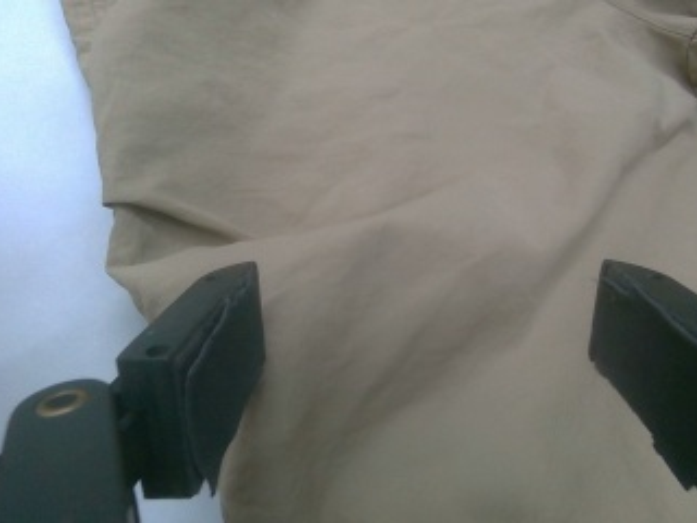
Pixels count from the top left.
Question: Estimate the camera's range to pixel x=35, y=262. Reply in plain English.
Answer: Pixel x=35, y=262 sits 6.5 in from the camera.

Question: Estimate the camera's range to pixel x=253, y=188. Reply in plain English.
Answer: Pixel x=253, y=188 sits 7.1 in from the camera.

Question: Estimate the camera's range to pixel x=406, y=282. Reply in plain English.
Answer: Pixel x=406, y=282 sits 6.3 in from the camera.

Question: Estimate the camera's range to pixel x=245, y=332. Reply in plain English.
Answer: Pixel x=245, y=332 sits 3.6 in from the camera.

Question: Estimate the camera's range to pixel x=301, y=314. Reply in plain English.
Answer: Pixel x=301, y=314 sits 5.3 in from the camera.

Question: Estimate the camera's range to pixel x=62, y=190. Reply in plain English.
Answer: Pixel x=62, y=190 sits 7.1 in from the camera.

